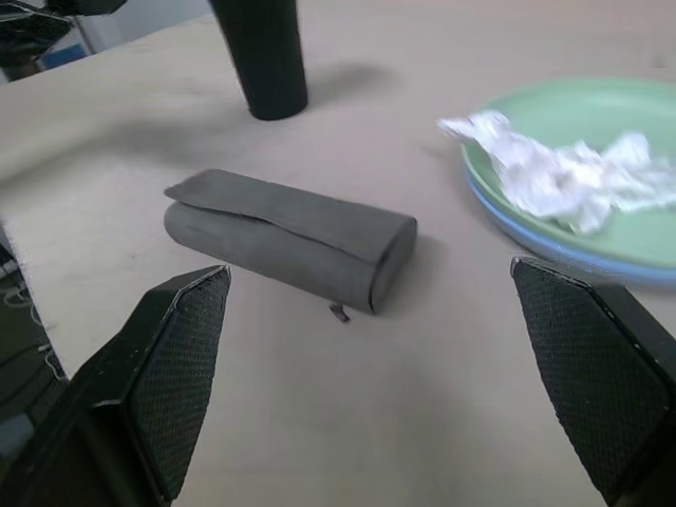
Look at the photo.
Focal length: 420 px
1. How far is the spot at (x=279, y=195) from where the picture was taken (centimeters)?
25.8 centimeters
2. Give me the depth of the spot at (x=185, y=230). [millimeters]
266 millimeters
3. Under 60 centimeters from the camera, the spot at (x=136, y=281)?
yes
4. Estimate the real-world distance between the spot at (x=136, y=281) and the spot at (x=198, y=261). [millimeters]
41 millimeters
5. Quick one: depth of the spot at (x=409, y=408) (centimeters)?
18.2 centimeters
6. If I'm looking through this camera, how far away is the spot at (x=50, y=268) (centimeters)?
29.5 centimeters
